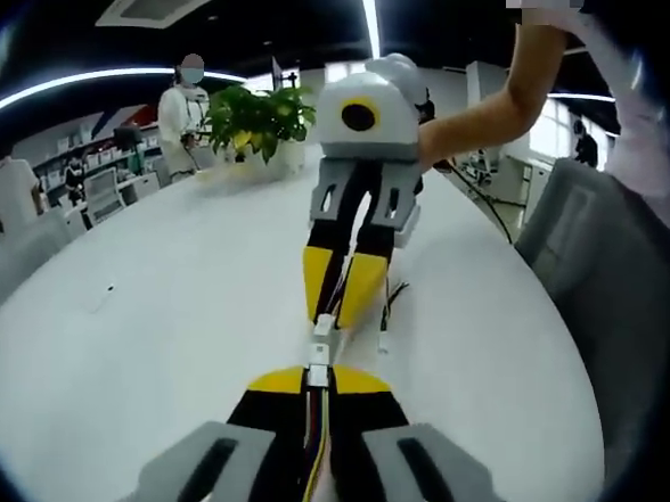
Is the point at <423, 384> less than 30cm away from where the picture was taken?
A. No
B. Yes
B

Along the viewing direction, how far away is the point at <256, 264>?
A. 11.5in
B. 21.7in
A

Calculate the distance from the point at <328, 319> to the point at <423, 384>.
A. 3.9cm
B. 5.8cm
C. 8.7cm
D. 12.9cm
C

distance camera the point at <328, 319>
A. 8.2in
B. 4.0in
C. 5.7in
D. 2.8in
C

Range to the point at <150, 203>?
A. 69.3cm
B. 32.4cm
A

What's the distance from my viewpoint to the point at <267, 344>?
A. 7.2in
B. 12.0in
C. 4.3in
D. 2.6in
A

